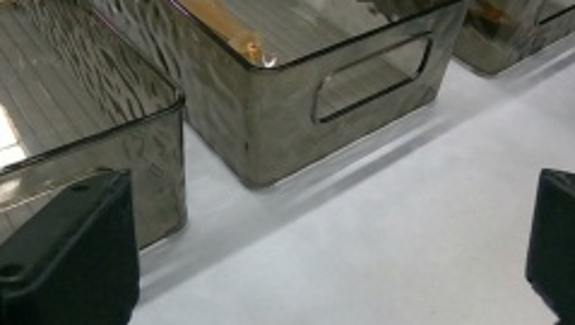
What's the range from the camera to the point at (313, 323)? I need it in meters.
Around 0.222 meters
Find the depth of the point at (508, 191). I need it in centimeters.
Around 28.5 centimeters
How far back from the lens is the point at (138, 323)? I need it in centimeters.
Around 21.7 centimeters
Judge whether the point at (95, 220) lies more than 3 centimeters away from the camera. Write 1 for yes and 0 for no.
1
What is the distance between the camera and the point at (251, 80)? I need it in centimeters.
Around 22.4 centimeters
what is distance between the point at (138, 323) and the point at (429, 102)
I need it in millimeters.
Around 223 millimeters
